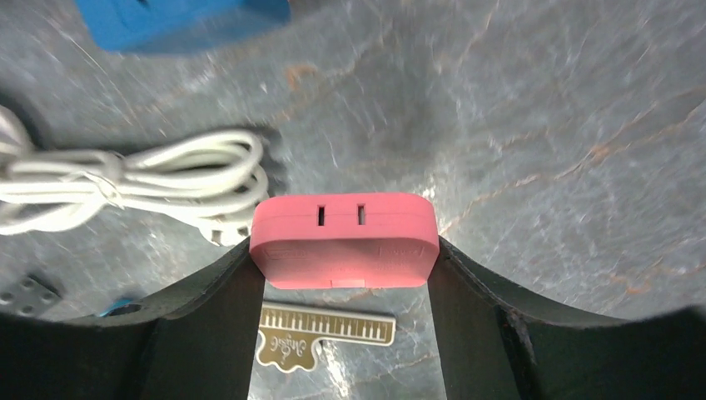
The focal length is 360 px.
[request] The surface at (343, 247) vs the surface at (464, 31): is the first one nearer the camera? Yes or no?
[reply] Yes
[request] Let me check the distance from the surface at (590, 158) to the pink plug located at (345, 240). Tell me briefly.
[reply] Around 17.5 centimetres, point to point.
[request] Taking the pink plug located at (345, 240) as the closer one, how much farther is the surface at (613, 162)? Tell me briefly.
[reply] Approximately 9.4 centimetres.
[request] what is distance of the surface at (75, 296) to the camera
Tell me briefly.
[reply] About 27.7 centimetres from the camera.
[request] How far does the surface at (613, 162) sit from the surface at (75, 296)? Tell me briefly.
[reply] Around 38.6 centimetres, point to point.
